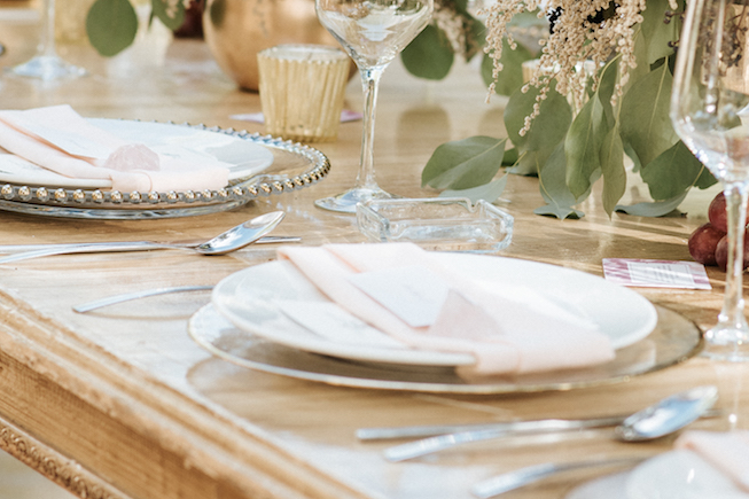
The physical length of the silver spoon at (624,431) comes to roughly 188 millimeters.
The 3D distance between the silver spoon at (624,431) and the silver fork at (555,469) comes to 75 millimeters.
